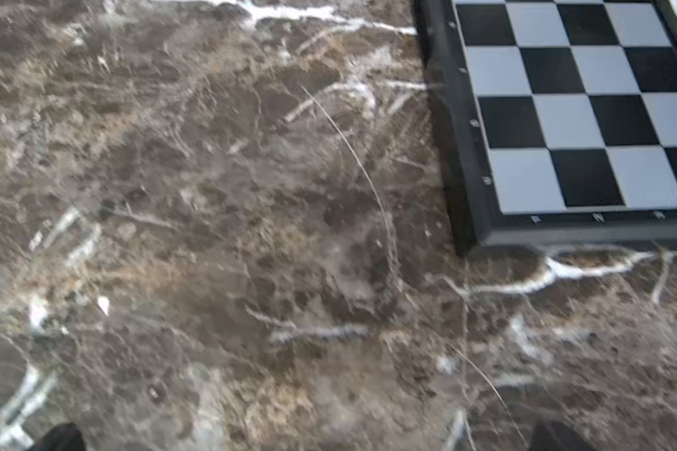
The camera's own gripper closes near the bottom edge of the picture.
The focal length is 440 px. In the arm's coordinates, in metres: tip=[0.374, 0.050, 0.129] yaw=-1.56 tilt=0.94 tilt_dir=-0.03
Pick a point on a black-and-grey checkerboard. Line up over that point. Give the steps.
Black-and-grey checkerboard: pixel (567, 56)
Spot straight below the gripper: (290, 437)
Offset right in the picture ≈ 0.158 m
Offset up in the picture ≈ 0.186 m
Picture right, in the arm's axes = (cos(yaw), sin(yaw)) = (cos(-1.56), sin(-1.56)) = (0.011, -1.000)
Picture up, in the arm's axes = (-sin(yaw), cos(yaw)) = (1.000, 0.011)
Move = offset right * picture right + offset up * picture up = 0.158 * (0.011, -1.000) + 0.186 * (1.000, 0.011) = (0.188, -0.156) m
Goal = tip + move = (0.374, 0.050) + (0.188, -0.156) = (0.562, -0.106) m
Length of the move = sqrt(0.188^2 + (-0.156)^2) = 0.244 m
Already lined up (within 0.02 m)? 0.244 >= 0.02, so no
